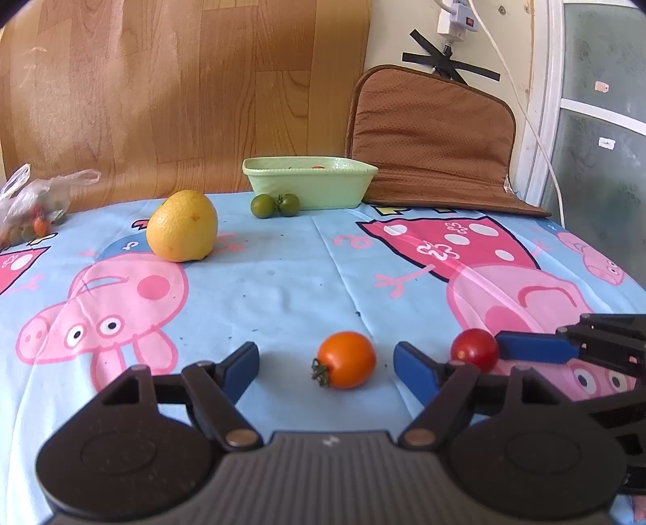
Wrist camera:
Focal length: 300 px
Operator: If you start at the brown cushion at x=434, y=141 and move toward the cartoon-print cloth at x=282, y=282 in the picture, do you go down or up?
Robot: down
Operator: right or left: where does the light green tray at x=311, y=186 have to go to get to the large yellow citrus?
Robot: left
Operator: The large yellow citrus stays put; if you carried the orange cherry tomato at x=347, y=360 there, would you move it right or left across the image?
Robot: left
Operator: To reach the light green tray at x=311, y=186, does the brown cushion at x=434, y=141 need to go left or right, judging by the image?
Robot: left
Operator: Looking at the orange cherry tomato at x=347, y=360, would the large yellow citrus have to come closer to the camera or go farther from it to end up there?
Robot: closer
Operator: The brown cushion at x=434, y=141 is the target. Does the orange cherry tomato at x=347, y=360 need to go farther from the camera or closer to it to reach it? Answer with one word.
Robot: farther
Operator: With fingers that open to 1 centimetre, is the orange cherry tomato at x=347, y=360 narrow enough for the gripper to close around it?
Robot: no
